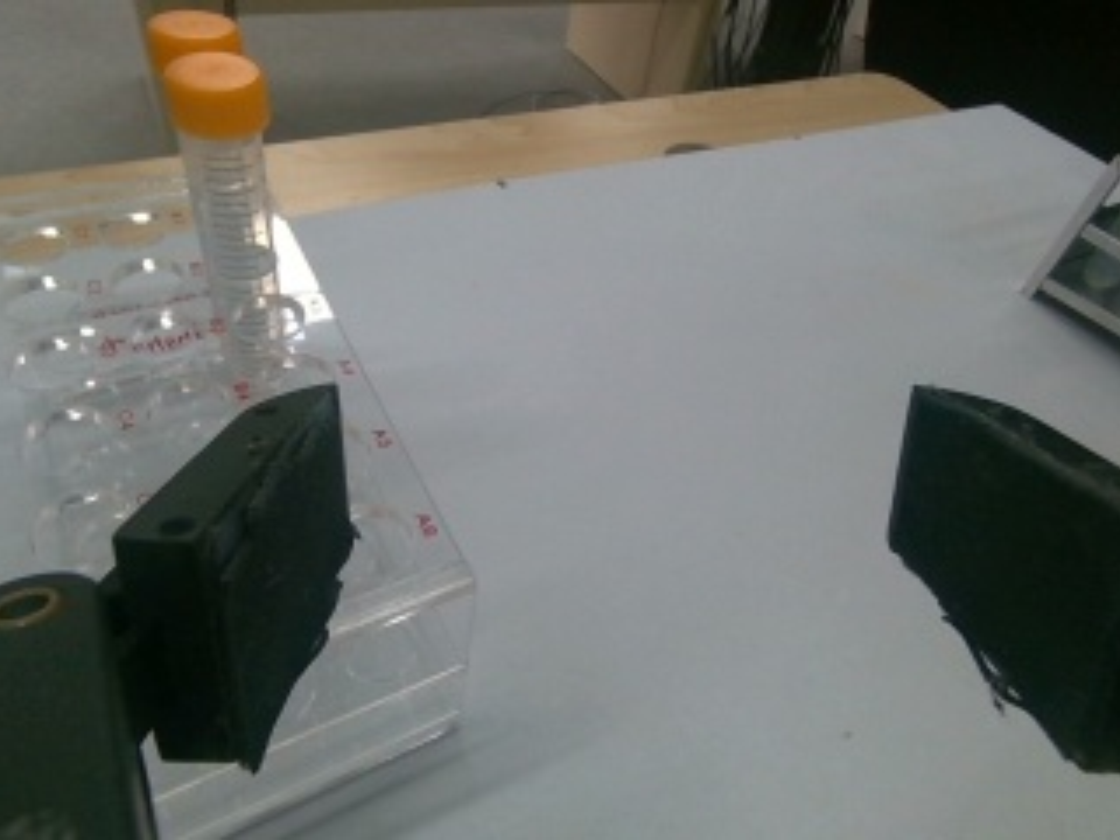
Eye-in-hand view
Judging by the image, how wide do you think the orange cap at (215, 78) is, in cm? Reply in plain English. Measured across, the orange cap at (215, 78) comes to 2.1 cm.
Let me know the depth of the orange cap at (215, 78). (in cm) Reply in plain English. The orange cap at (215, 78) lies at roughly 16.3 cm from the camera.
